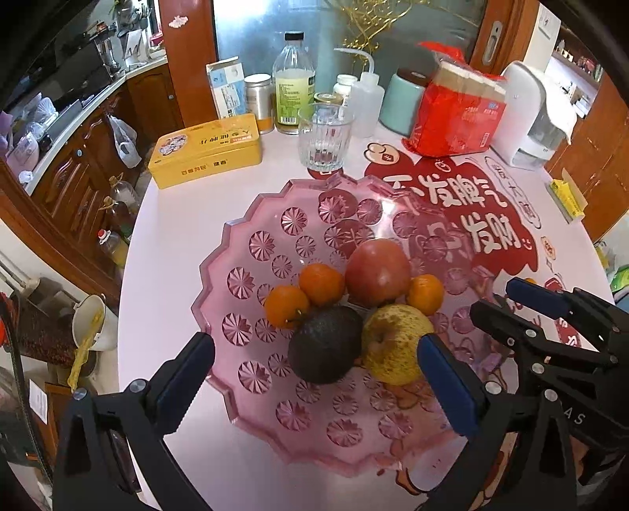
distance to pixel column 170, row 199 minus distance to pixel column 412, row 226 - 6 centimeters.
pixel column 406, row 458 to pixel column 441, row 396 depth separation - 4 centimeters.
pixel column 245, row 188 camera range - 33 centimeters.
pixel column 123, row 138 vs pixel column 222, row 254 nearer - Pixel column 222, row 254.
d(pixel column 170, row 199, pixel column 123, row 138) - 133 centimeters.
